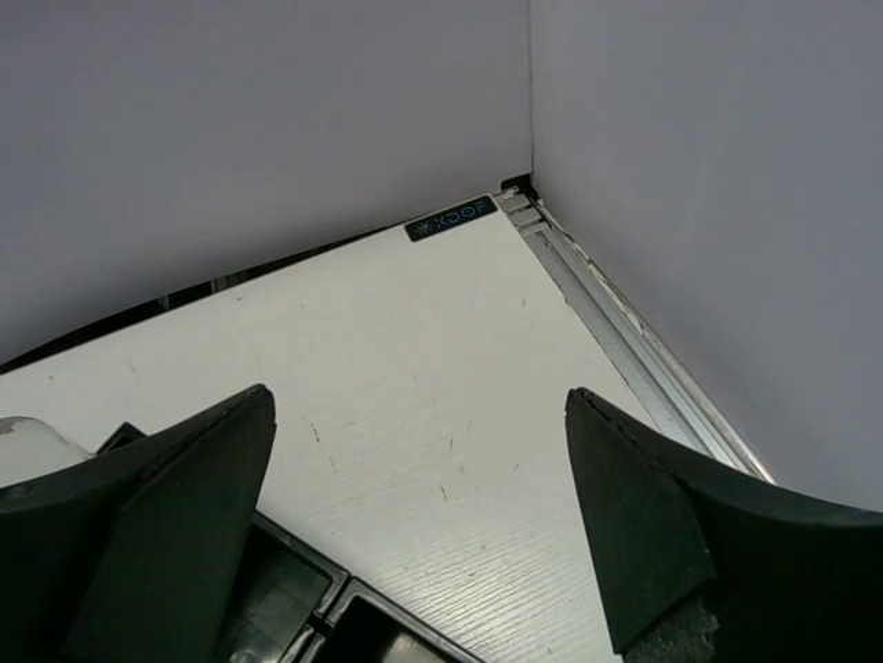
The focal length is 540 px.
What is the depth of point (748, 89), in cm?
32.7
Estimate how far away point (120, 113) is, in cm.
48.1
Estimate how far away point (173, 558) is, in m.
0.09
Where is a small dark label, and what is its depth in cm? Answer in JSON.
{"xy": [439, 221], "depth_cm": 64.4}
